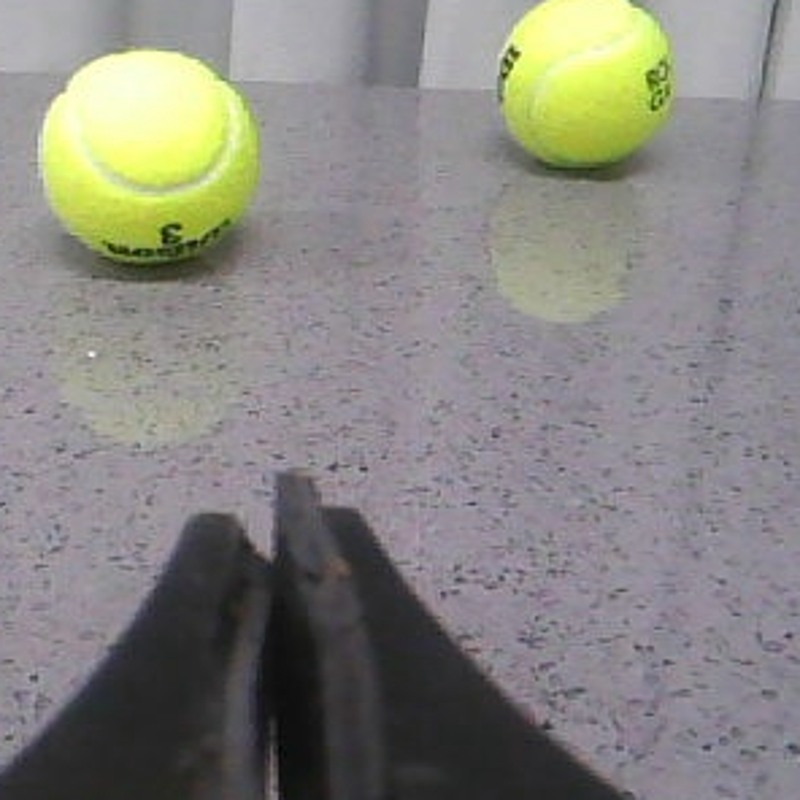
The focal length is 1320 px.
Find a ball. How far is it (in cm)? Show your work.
Location: (585, 60)
Edge pixels: (498, 78), (671, 78)
Size in the image = 671 − 498 = 173 px
Physical size ≈ 6.2 cm
Distance = focal length × physical size / size in the image = 1320 × 6.2 / 173 = 47.3 cm
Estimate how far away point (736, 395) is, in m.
0.336
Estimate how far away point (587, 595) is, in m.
0.256
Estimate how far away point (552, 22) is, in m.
0.486
